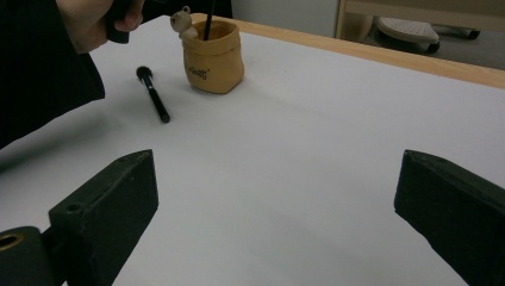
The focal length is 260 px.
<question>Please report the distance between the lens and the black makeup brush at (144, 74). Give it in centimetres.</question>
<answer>40.0 centimetres from the camera.</answer>
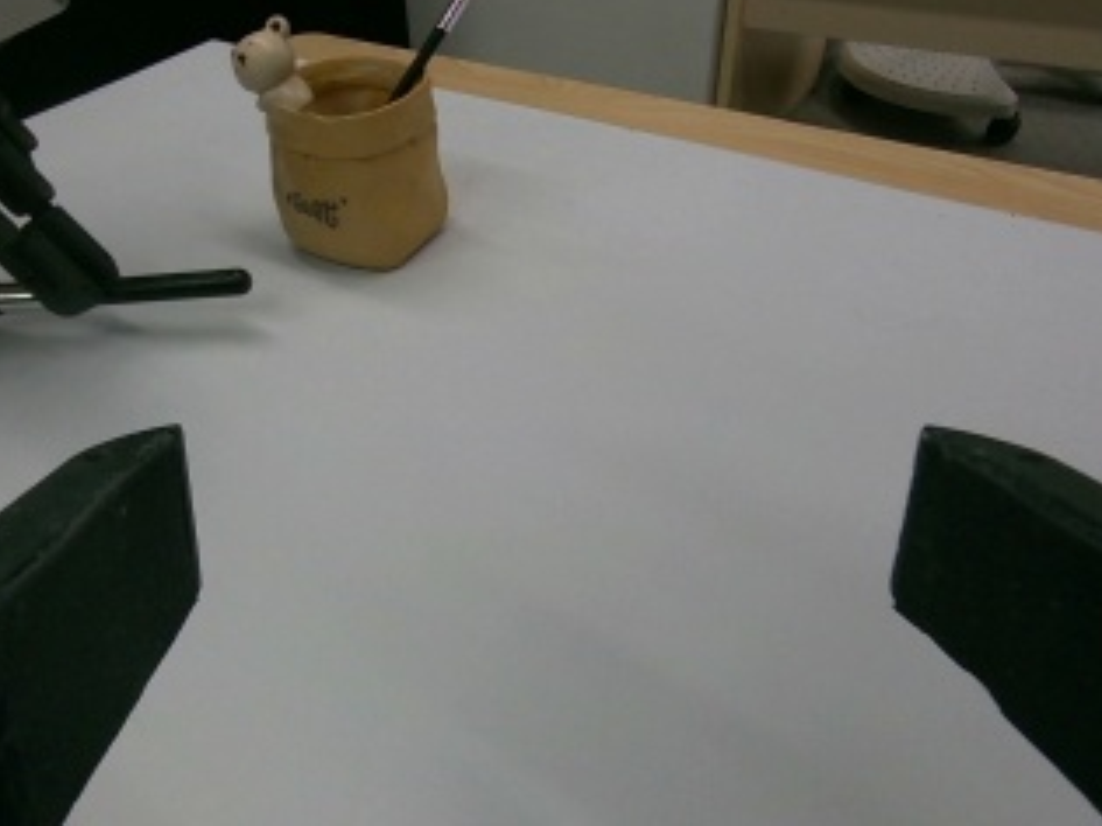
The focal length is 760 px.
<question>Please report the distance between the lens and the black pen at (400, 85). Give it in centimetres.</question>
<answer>33.9 centimetres from the camera.</answer>
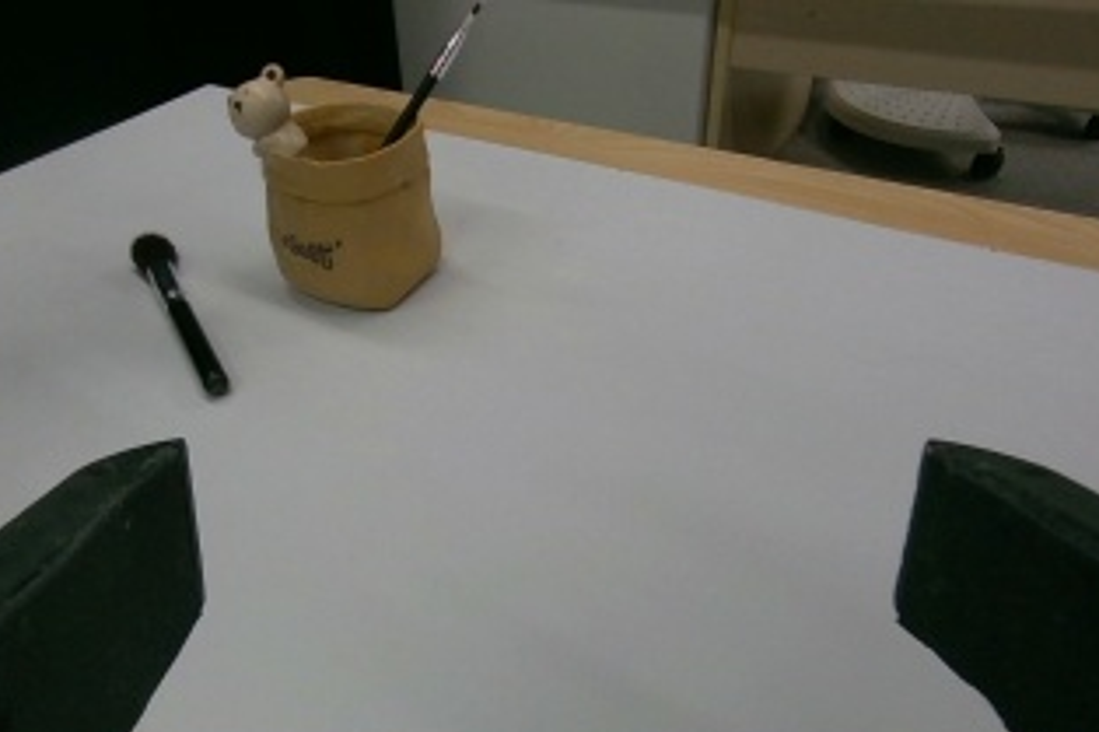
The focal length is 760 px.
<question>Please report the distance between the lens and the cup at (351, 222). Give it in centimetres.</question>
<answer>33.7 centimetres from the camera.</answer>
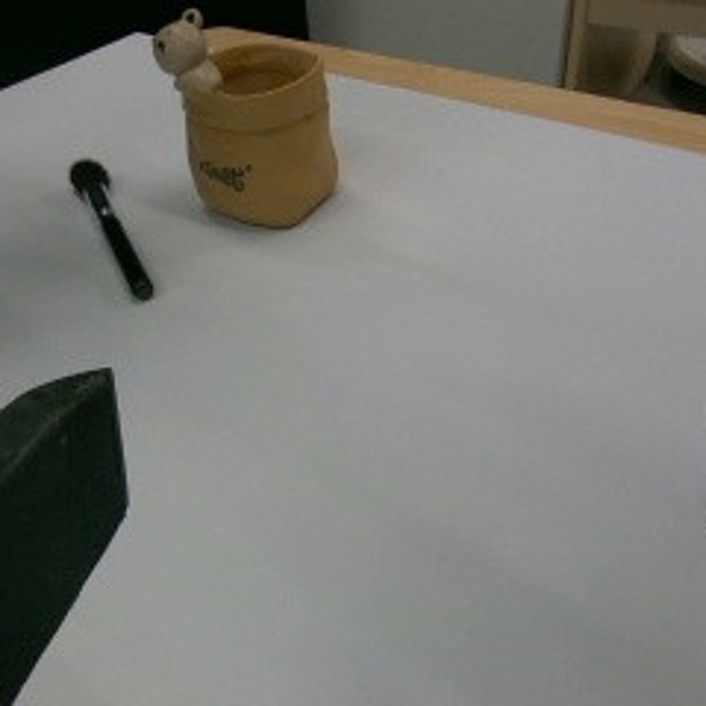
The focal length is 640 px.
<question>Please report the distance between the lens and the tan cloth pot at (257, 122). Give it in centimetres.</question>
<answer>31.4 centimetres from the camera.</answer>
